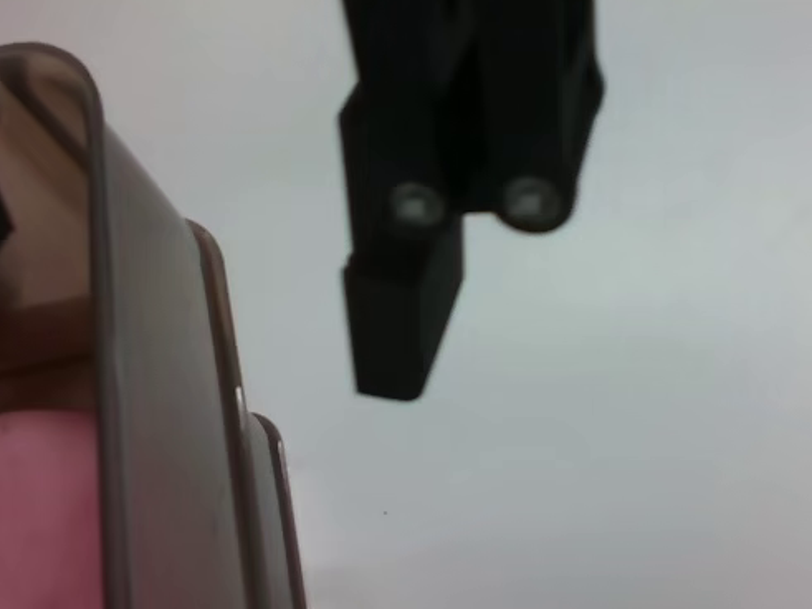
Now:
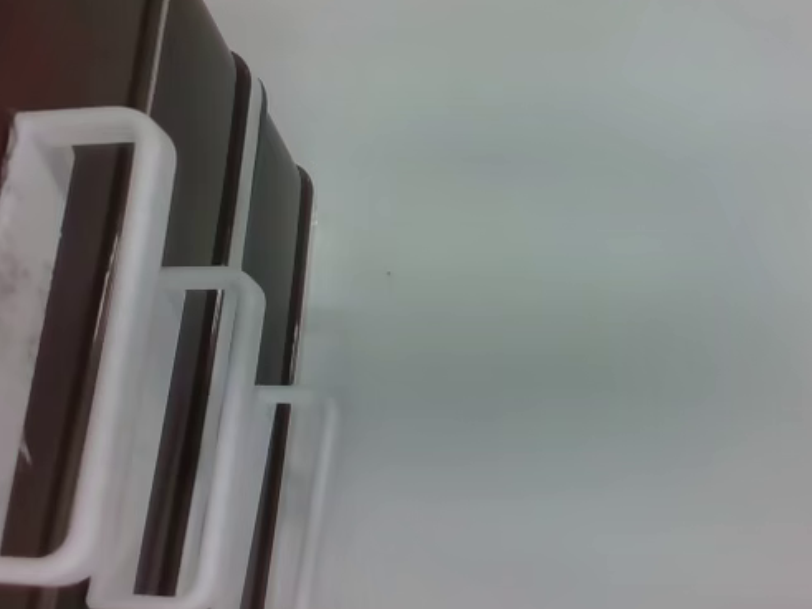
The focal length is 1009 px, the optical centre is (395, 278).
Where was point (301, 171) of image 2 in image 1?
[266, 422]
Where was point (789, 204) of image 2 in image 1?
[776, 349]
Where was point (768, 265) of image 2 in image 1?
[773, 420]
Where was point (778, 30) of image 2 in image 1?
[713, 165]
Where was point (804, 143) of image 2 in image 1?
[772, 280]
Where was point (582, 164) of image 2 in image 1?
[558, 348]
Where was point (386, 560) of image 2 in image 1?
out of view
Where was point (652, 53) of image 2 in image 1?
[595, 214]
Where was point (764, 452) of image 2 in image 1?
out of view
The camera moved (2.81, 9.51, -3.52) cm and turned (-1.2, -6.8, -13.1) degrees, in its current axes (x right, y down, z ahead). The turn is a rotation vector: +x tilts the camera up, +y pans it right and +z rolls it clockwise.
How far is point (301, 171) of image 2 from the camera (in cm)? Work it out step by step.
Match in image 1: (266, 422)
Lens distortion: small
With the camera's turn undone = (266, 422) rotated by (1.2, 6.8, 13.1) degrees = (359, 380)
Shift in y = 380 − 171 = 209 px
Pixels from centre = 380 − 278 = 102 px
Depth = (focal length × move down − pixels from centre × move ahead) / shift = (1009 × 9.51 − 102 × (-3.52)) / 209 = (9595.59 − (-359.04)) / 209 = 9954.63 / 209 = 47.6 cm
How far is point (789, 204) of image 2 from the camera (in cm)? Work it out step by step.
Match in image 1: (776, 349)
Lens distortion: small
With the camera's turn undone = (776, 349) rotated by (1.2, 6.8, 13.1) degrees = (892, 434)
Shift in y = 434 − 204 = 230 px
Pixels from centre = 434 − 278 = 156 px
Depth = (focal length × move down − pixels from centre × move ahead) / shift = (1009 × 9.51 − 156 × (-3.52)) / 230 = (9595.59 − (-549.12)) / 230 = 10144.71 / 230 = 44.1 cm
